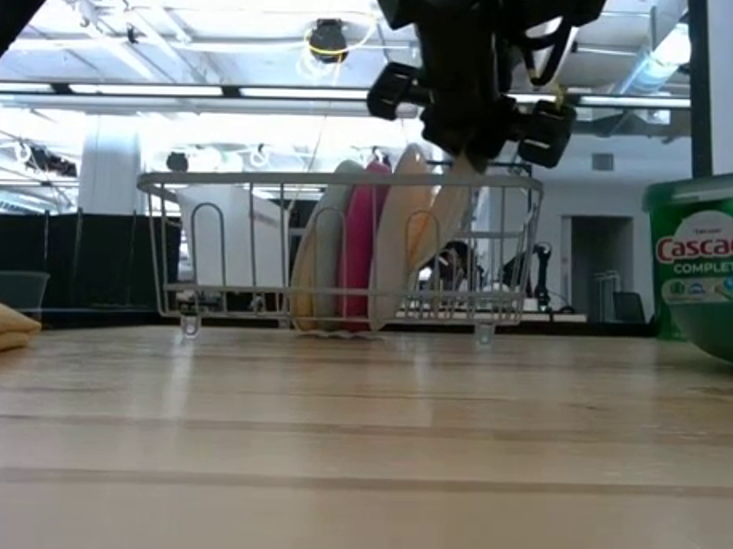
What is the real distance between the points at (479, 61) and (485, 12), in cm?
3.6
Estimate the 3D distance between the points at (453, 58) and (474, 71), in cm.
2.1
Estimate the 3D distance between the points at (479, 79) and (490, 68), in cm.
1.2
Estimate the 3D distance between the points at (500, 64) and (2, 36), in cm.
37.9
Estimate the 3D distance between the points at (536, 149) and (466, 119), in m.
0.063
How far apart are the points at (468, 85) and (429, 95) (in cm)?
7.8
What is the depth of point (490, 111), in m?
0.430
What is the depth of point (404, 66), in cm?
47.0
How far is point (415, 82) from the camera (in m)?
0.468
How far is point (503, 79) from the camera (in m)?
0.436
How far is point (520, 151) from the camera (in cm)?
42.2
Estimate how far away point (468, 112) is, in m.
0.421
